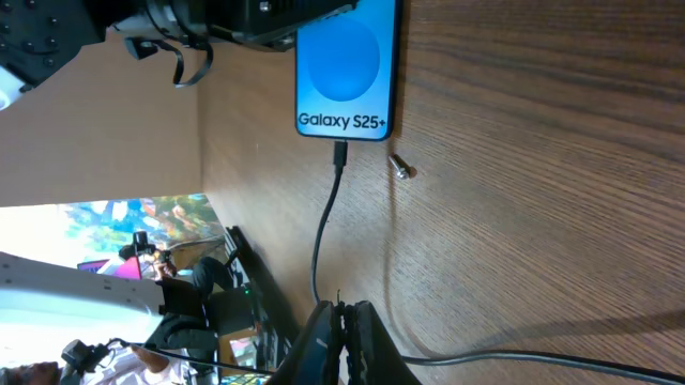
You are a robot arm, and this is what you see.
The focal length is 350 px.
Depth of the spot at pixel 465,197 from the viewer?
20.1 centimeters.
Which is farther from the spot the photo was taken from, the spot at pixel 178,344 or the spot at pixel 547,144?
The spot at pixel 178,344.
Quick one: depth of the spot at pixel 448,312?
22.2 centimeters.
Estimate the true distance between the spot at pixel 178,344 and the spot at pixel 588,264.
45.6 centimeters.
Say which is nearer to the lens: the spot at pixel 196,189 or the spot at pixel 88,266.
The spot at pixel 196,189.
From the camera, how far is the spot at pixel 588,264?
14.9 centimeters.
